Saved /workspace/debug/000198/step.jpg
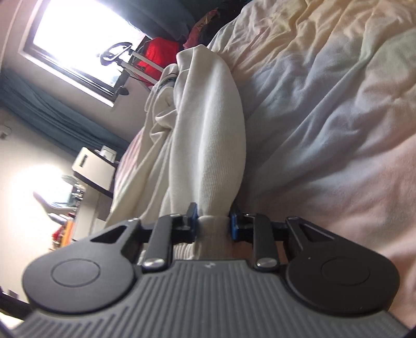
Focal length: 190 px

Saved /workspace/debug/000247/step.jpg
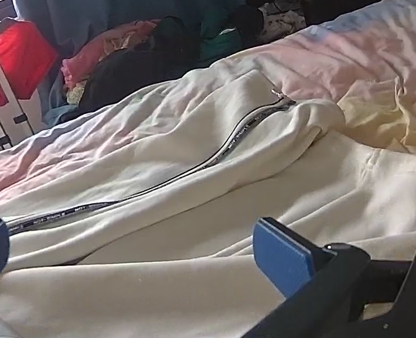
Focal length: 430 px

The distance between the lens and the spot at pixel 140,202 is 50.2 cm.
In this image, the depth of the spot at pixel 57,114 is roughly 151.6 cm.
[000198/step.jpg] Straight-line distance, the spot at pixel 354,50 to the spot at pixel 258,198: 20.3 cm.
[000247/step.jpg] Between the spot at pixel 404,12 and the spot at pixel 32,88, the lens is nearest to the spot at pixel 404,12.
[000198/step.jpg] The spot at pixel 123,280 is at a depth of 4.4 cm.
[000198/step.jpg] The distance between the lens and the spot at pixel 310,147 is 16.3 cm.
